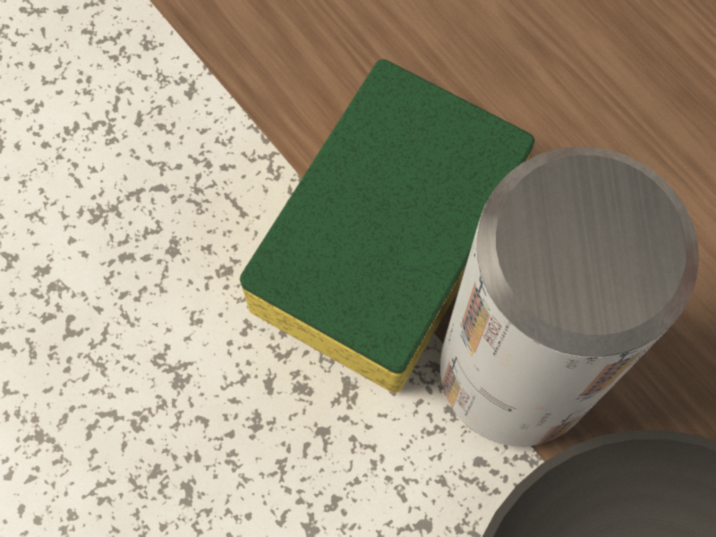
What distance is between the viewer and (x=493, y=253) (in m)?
0.274

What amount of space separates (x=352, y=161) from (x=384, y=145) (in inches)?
0.48

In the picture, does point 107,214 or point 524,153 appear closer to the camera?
point 524,153

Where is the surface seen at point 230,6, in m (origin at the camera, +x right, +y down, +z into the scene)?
(-0.049, -0.100, 0.446)

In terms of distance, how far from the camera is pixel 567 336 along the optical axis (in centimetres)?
26.8

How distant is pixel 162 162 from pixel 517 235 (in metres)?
0.190

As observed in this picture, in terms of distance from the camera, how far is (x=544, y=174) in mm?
279

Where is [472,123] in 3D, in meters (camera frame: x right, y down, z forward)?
(0.038, -0.049, 0.391)

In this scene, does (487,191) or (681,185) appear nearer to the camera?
(487,191)

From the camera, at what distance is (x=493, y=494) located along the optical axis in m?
0.389

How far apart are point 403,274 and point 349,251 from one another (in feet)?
0.062

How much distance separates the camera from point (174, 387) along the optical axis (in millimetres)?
400

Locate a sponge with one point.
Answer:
(383, 225)

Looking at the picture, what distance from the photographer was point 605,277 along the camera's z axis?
27.1cm

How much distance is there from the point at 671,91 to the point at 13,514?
27.9 centimetres

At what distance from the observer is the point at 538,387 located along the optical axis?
30.6cm

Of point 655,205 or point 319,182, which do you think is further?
point 319,182

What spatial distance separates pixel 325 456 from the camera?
393 millimetres
